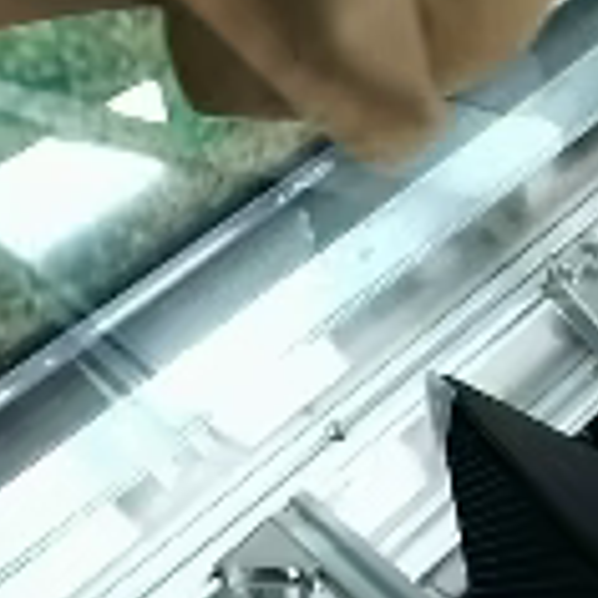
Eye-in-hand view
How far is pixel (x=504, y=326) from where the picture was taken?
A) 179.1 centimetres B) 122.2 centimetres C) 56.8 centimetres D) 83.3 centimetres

C) 56.8 centimetres

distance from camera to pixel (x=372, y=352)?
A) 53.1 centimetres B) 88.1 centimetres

A) 53.1 centimetres

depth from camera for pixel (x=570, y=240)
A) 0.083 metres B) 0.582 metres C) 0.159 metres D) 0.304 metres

B) 0.582 metres

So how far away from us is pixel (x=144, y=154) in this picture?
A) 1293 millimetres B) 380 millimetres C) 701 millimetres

B) 380 millimetres

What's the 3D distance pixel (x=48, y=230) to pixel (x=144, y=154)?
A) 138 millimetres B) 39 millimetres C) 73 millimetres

B) 39 millimetres

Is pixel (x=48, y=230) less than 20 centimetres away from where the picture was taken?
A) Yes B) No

B) No

